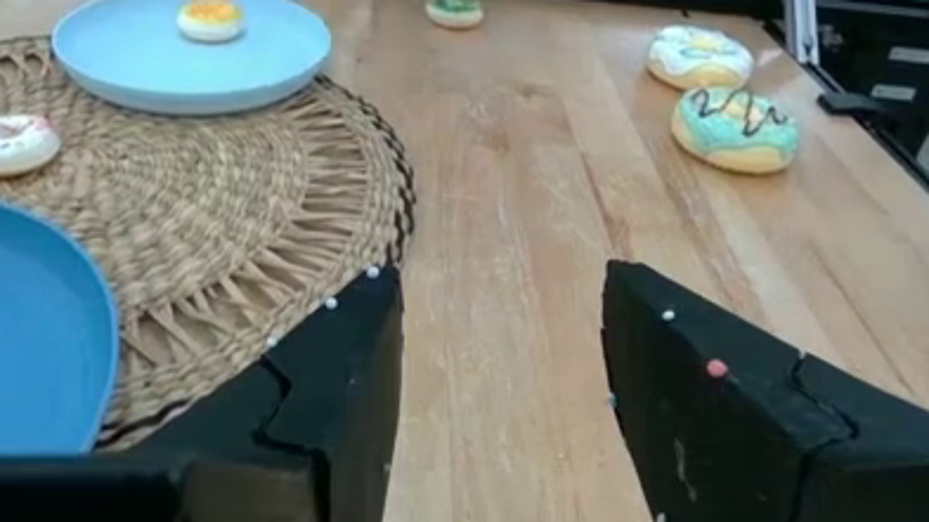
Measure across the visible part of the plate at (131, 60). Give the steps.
Real size: about 17.9 cm
Opposite edges: (53, 49), (329, 49)
Size in pixels = 329 - 53 = 276 px
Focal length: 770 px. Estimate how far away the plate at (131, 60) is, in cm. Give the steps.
Distance from the camera = focal length * real size / size in pixels = 770 * 17.9 / 276 = 49.9 cm
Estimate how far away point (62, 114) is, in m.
0.461
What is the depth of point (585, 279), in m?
0.387
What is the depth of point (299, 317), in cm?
33.6
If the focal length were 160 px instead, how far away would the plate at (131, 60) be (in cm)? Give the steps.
Distance from the camera = focal length * real size / size in pixels = 160 * 17.9 / 276 = 10.4 cm
